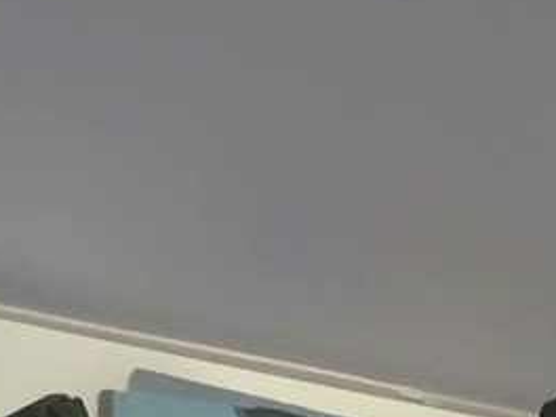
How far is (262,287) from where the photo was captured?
0.795m

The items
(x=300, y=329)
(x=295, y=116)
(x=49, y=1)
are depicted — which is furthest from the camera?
(x=300, y=329)

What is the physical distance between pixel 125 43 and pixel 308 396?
14.13 inches

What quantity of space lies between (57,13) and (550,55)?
1.316 feet

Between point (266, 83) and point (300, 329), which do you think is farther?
point (300, 329)

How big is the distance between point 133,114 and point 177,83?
0.047m

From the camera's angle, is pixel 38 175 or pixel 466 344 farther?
pixel 466 344

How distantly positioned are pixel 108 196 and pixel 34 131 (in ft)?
0.265

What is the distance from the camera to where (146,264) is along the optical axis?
0.777 metres

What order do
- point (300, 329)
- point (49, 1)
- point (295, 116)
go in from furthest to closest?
point (300, 329) → point (295, 116) → point (49, 1)

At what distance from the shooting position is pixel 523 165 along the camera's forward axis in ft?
2.460

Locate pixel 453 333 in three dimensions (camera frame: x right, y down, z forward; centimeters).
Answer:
(18.2, 12.9, 83.4)

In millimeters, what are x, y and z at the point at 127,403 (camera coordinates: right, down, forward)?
(-126, 164, 688)

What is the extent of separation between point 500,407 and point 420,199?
0.277m

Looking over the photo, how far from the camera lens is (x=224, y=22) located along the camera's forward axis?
0.680 metres

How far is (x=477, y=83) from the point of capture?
713mm

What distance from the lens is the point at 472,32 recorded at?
27.26 inches

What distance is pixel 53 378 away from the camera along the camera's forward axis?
2.293 feet

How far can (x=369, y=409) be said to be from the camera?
0.797 metres

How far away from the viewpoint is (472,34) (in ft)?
2.275

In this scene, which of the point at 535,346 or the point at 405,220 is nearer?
the point at 405,220

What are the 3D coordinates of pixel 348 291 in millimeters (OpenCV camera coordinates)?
(70, 82, 803)

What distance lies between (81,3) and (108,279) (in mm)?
249
